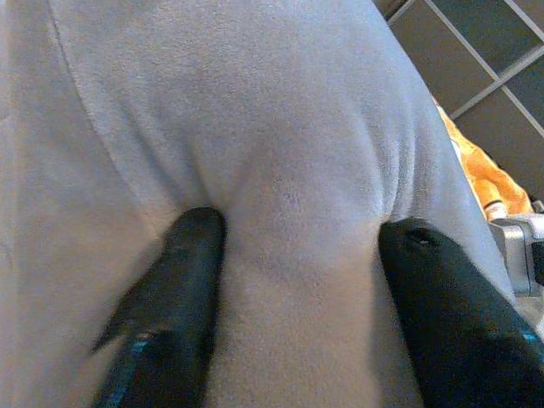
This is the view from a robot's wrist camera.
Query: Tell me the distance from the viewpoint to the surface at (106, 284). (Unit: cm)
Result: 8.9 cm
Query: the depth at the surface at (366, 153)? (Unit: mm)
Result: 95 mm
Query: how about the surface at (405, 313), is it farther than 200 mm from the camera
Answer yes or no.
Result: No
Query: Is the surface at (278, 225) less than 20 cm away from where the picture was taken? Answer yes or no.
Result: Yes
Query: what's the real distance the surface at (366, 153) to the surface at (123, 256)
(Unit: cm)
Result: 6.9 cm
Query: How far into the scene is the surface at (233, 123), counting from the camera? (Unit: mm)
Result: 91 mm
